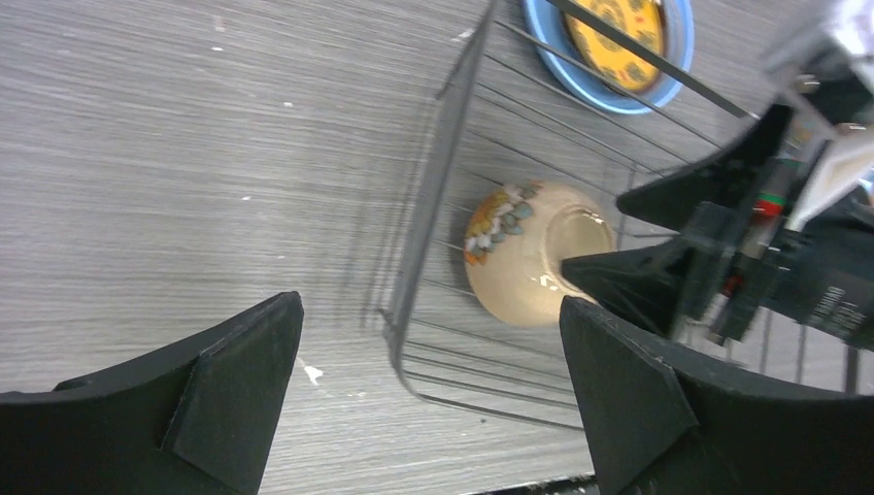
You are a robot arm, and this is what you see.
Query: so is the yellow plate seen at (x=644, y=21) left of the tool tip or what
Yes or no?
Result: No
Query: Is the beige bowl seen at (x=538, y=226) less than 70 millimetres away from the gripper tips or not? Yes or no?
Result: No
